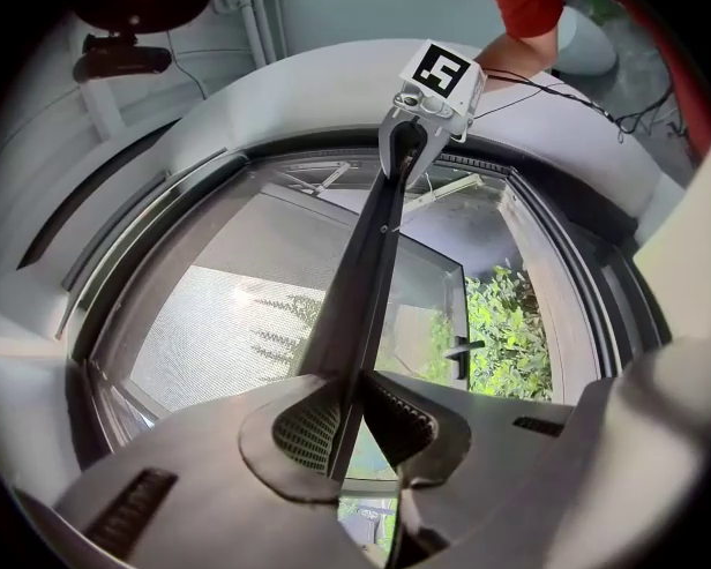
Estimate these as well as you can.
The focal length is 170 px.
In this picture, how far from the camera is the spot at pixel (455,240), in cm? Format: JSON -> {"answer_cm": 58.7}
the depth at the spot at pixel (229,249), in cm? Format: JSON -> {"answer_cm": 39.2}
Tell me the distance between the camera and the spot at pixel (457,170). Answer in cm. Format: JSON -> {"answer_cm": 34.8}
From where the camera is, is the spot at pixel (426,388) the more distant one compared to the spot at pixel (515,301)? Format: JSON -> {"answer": false}
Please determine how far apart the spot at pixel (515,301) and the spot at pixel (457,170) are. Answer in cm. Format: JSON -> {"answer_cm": 40.8}
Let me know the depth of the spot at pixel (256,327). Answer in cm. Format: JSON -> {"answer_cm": 33.4}
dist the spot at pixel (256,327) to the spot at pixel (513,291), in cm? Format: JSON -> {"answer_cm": 69.9}
